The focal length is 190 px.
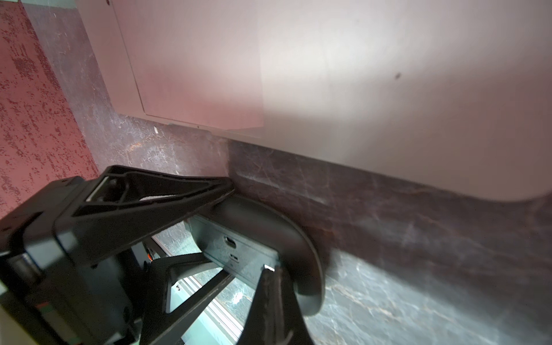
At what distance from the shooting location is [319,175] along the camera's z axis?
0.298 ft

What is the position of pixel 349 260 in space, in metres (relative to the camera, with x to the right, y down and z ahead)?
(0.039, 0.044, 0.098)

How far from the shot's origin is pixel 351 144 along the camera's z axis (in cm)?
6.7

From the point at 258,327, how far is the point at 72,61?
43.5 cm

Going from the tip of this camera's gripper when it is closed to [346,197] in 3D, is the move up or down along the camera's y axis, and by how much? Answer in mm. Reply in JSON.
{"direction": "up", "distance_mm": 38}

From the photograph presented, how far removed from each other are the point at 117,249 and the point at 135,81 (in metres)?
0.130

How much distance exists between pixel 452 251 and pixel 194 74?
13.8 centimetres

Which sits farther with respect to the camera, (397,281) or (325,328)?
(325,328)

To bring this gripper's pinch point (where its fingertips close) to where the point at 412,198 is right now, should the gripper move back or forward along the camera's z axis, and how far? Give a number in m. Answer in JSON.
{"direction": "back", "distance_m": 0.025}

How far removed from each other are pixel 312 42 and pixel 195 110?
8.3cm

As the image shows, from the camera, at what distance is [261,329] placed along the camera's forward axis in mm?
61

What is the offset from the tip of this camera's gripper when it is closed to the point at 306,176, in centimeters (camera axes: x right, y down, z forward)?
(1.6, -4.7, 0.1)

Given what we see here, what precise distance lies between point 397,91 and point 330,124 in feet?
0.071

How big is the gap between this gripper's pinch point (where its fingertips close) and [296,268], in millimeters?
12

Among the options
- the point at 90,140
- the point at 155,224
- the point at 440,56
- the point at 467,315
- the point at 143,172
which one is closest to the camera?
the point at 440,56

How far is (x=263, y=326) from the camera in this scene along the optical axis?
0.205 feet

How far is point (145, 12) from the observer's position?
0.117m

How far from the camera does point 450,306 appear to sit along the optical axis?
75 mm

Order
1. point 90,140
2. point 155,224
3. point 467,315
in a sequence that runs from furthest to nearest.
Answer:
point 90,140 → point 155,224 → point 467,315

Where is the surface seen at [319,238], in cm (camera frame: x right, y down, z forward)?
(2.5, 3.6, 10.6)

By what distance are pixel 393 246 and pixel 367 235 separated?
10 millimetres

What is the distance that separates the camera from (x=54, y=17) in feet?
0.907

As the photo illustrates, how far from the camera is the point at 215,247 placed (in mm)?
132

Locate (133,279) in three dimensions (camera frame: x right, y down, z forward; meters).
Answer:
(-0.095, 0.071, 0.132)

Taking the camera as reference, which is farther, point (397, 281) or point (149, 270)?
point (149, 270)

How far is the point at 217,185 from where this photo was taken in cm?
12.7

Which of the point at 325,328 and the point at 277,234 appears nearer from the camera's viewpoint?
the point at 277,234
